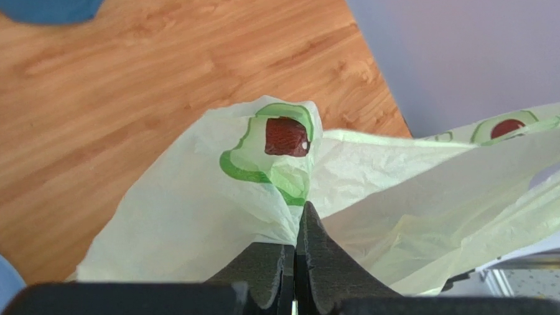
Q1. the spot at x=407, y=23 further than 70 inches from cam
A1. No.

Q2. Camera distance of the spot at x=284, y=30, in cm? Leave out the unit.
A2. 62.2

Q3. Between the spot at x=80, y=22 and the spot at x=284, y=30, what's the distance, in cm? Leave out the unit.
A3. 29.4

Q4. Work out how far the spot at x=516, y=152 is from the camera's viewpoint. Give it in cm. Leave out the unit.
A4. 23.6

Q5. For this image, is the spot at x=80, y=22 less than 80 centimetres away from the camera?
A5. Yes.

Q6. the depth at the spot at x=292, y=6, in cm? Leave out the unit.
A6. 64.4

